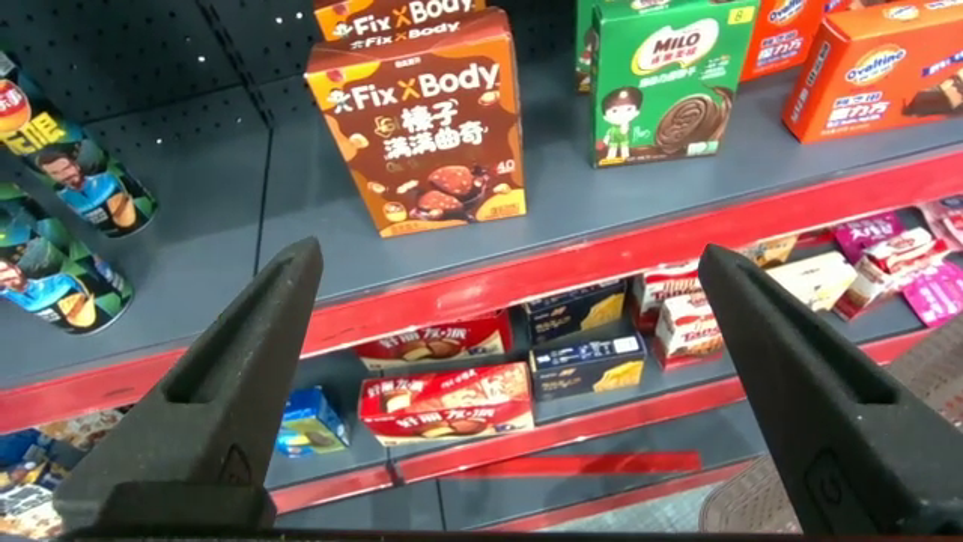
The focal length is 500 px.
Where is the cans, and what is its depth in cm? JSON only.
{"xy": [83, 166], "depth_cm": 45.5}
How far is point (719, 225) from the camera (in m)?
0.426
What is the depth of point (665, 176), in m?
0.447
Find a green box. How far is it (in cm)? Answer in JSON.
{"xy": [661, 76], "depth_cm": 39.0}
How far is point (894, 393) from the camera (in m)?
0.077
